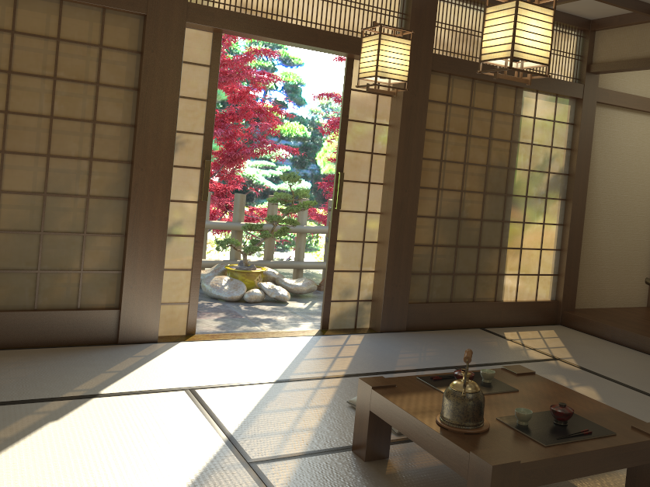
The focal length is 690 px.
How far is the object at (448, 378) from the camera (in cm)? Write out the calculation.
Edge pixels: (417, 376), (517, 391)
Actual size ≈ 49.1 cm
Size in pixels = √((517 - 417)² + (391 - 376)²) = 101 px
Depth = focal length · actual size / size in pixels = 690 · 49.1 / 101 = 335.4 cm
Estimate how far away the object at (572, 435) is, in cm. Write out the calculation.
Edge pixels: (557, 438), (592, 432)
Actual size ≈ 14.2 cm
Size in pixels = √((592 - 557)² + (438 - 432)²) = 36 px
Depth = focal length · actual size / size in pixels = 690 · 14.2 / 36 = 272.2 cm
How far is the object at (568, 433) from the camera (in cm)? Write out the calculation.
Edge pixels: (497, 418), (615, 435)
Actual size ≈ 49.8 cm
Size in pixels = √((615 - 497)² + (435 - 418)²) = 119 px
Depth = focal length · actual size / size in pixels = 690 · 49.8 / 119 = 288.8 cm
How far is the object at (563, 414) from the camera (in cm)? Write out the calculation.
Edge pixels: (550, 411), (574, 411)
Actual size ≈ 10.0 cm
Size in pixels = 574 - 550 = 24 px
Depth = focal length · actual size / size in pixels = 690 · 10.0 / 24 = 287.5 cm
